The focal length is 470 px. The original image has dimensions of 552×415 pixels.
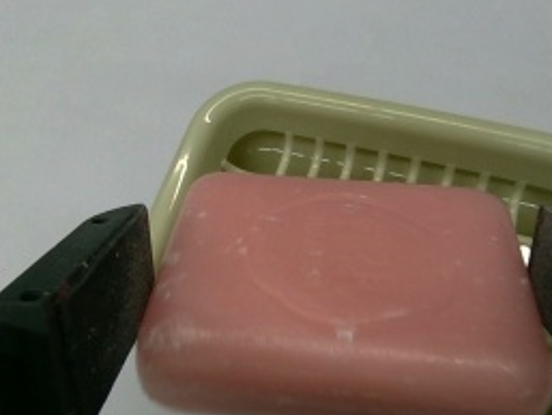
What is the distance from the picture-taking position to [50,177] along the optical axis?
17.9 centimetres

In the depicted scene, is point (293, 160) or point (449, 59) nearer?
point (293, 160)

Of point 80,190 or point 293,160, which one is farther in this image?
point 80,190

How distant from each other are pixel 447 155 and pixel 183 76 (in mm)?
110

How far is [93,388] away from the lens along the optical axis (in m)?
0.073

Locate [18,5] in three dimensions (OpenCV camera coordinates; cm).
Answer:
(-11.7, -9.2, 21.9)

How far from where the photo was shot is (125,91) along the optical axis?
7.45 inches

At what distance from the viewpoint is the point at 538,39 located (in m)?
0.168

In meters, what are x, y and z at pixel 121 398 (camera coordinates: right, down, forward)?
(-0.047, 0.058, 0.143)

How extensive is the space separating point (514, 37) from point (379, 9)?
0.172ft

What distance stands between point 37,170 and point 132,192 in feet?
0.134

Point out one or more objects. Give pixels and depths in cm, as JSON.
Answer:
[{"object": "cream ribbed soap dish", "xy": [404, 127], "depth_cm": 12.7}]

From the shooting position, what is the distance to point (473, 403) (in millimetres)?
70

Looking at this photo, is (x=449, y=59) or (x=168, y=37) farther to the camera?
(x=168, y=37)

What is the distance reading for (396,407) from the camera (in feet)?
0.237

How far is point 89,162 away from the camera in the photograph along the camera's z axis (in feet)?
0.586

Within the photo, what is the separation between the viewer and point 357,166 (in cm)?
14.2

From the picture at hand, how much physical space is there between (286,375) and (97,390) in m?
0.030
